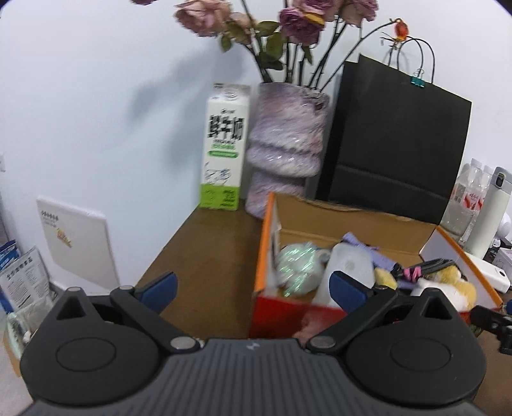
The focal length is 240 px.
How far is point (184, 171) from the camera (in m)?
0.55
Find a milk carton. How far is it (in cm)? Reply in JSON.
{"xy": [228, 103], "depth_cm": 37.4}
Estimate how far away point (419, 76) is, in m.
0.34
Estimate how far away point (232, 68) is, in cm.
43.6
